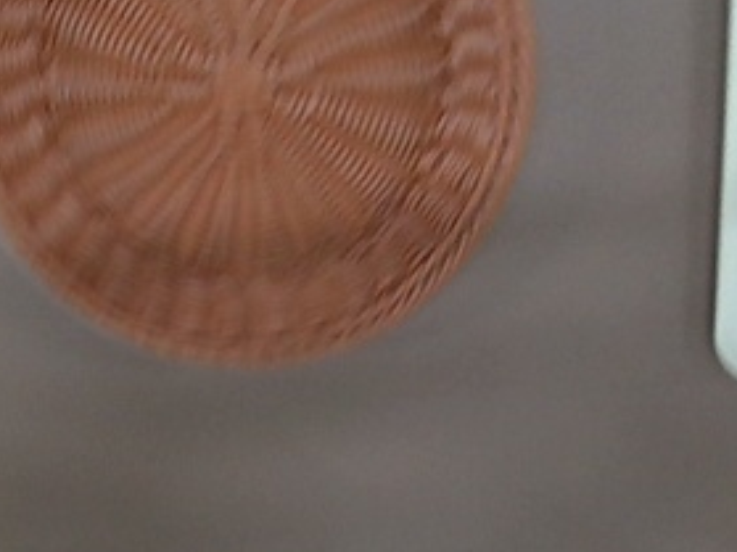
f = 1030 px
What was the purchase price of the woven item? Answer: The photo cannot show its price.
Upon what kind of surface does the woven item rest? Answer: On a plain grey surface.
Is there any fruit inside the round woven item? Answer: No, there is no fruit inside it.
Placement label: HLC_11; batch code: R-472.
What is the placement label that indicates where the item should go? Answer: The placement label is HLC_11.
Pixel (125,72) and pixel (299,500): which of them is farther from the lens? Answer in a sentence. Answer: Pixel (299,500), it's more distant.
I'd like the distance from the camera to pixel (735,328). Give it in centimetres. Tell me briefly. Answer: Somewhere near 62.5 centimeters.
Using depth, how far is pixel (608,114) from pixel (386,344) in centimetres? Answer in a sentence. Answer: It comes to 17.9 centimeters.
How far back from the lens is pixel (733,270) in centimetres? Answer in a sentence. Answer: That's 61.6 centimeters.
